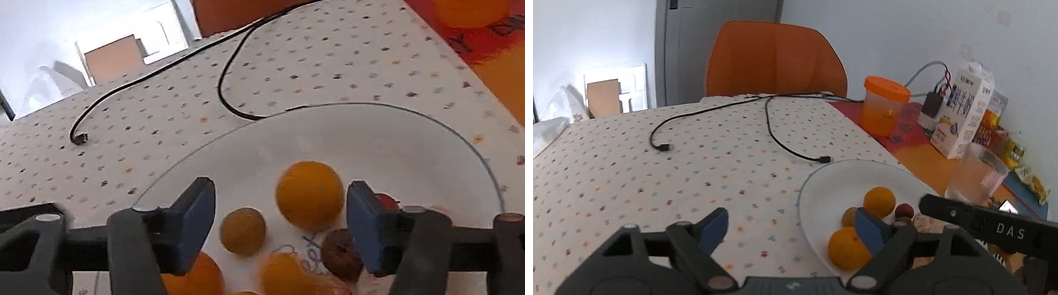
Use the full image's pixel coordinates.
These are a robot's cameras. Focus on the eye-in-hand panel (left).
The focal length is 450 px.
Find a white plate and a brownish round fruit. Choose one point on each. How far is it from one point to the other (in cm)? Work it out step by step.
White plate: pixel (417, 133), depth ≈ 24.0 cm
Brownish round fruit: pixel (243, 230), depth ≈ 23.4 cm
Difference across the image ≈ 10.9 cm
Depth difference = 24.0 − 23.4 = 0.6 cm
Total distance = √(difference across the image² + depth difference²) = √(10.9² + 0.6²) = 10.9 cm
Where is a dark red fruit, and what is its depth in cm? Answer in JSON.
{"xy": [339, 253], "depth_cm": 19.7}
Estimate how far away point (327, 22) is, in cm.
50.6
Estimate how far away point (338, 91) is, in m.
0.371
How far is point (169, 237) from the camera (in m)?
0.091
